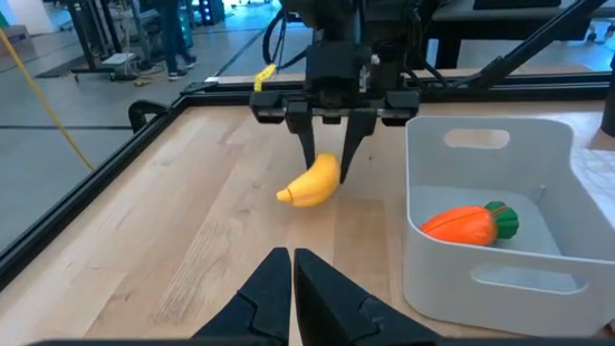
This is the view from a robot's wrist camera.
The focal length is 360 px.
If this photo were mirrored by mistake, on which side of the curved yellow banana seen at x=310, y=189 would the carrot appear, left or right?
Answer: left
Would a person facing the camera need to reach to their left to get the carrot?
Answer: yes
